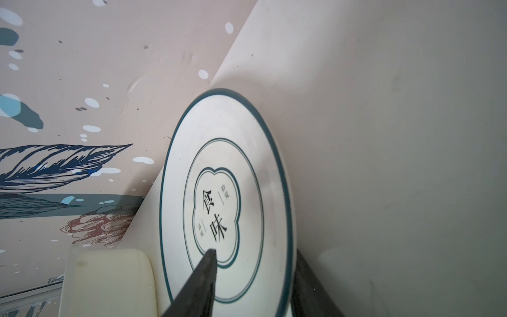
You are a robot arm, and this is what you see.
Query: Is the black-ringed plate @ (228, 192) found on the right side of the jaws from the camera's view?
Result: no
Query: Ignoring left-right and up-down, how far ahead of the fingers along the approach axis is the black-ringed plate @ (228, 192)? A rough figure will do.
Result: 0.05 m
